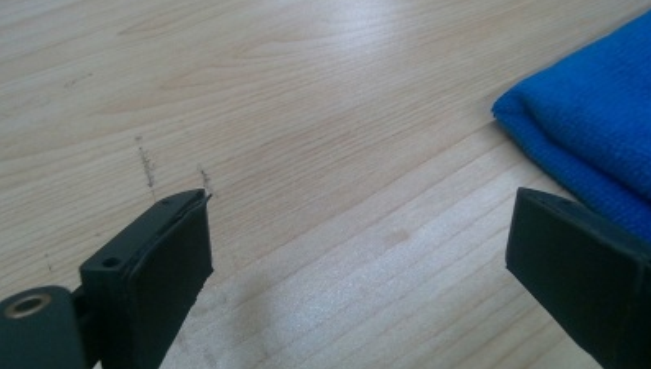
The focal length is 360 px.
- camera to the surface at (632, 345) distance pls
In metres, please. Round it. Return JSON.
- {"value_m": 0.06}
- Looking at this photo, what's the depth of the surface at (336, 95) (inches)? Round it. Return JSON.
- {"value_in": 7}
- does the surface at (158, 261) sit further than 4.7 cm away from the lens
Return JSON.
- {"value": true}
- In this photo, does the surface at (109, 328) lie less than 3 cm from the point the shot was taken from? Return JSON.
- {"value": false}
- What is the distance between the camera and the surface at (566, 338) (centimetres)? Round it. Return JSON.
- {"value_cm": 11}
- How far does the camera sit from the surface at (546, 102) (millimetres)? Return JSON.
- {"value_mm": 135}
